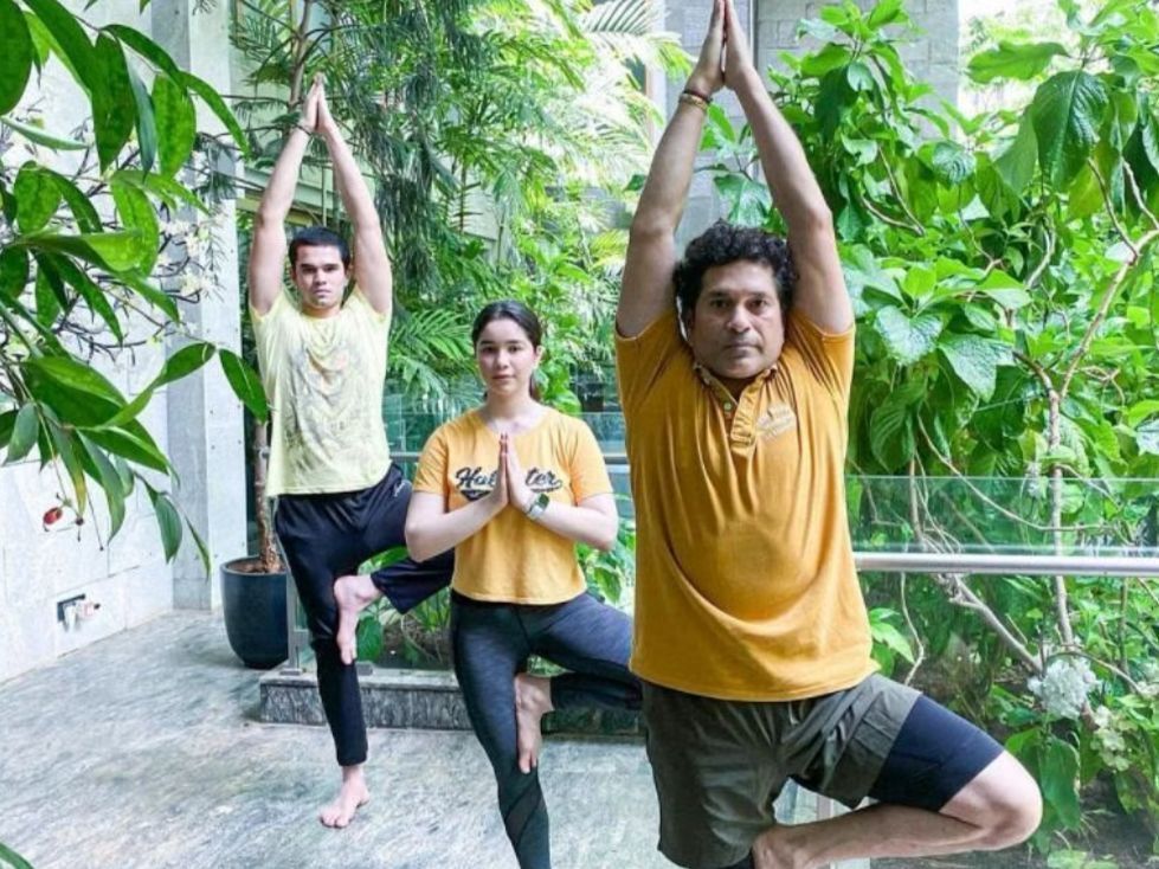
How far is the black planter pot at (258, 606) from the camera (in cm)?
362.5
